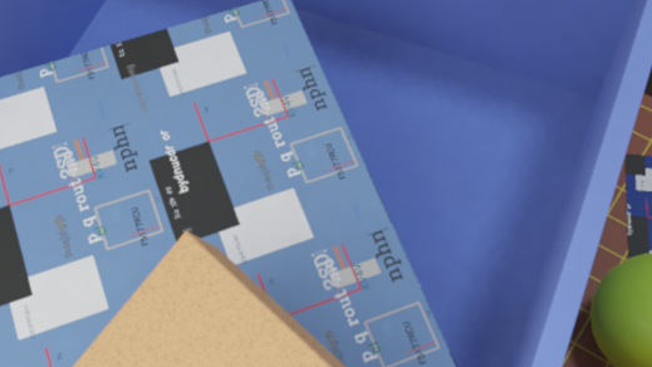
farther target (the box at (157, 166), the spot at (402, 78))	the spot at (402, 78)
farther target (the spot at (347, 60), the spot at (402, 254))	the spot at (347, 60)
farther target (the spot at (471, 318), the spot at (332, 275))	the spot at (471, 318)
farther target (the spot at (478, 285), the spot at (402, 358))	the spot at (478, 285)
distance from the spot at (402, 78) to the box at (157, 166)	9.1 inches
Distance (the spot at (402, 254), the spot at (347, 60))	9.3 inches
